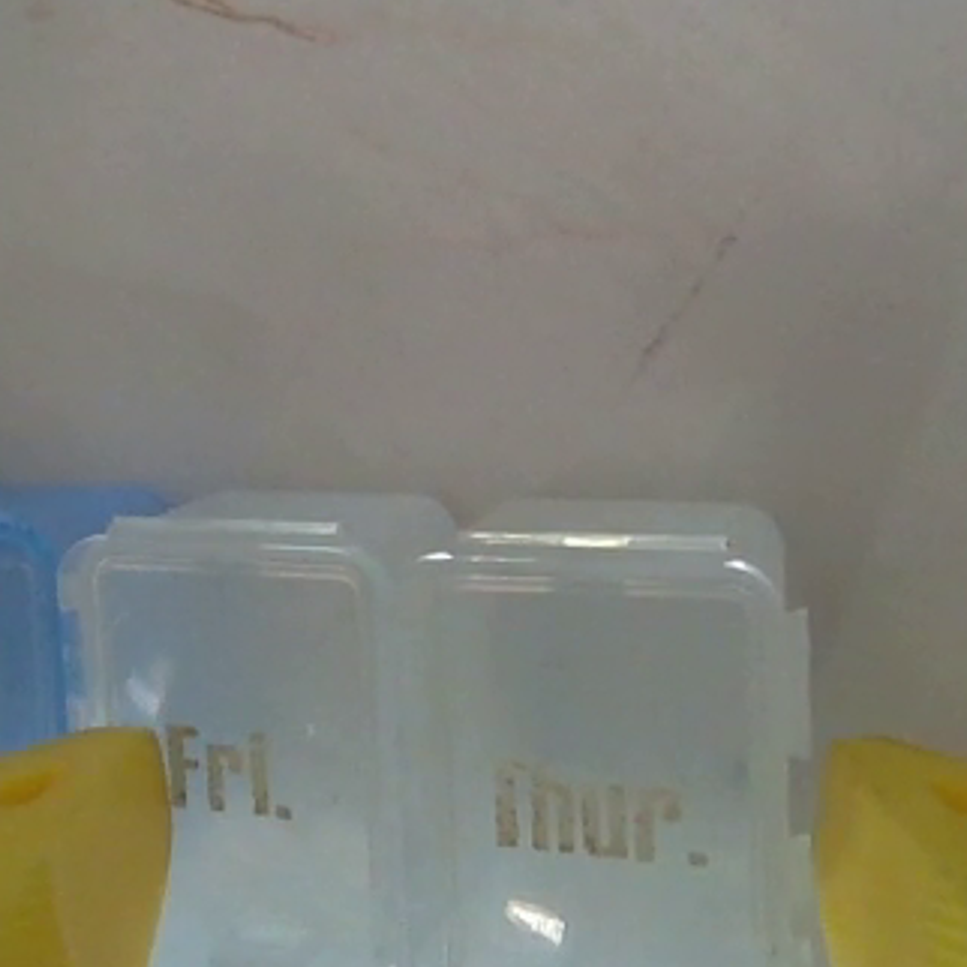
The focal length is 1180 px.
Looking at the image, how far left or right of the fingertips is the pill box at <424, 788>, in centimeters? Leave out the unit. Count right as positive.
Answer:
-0.5
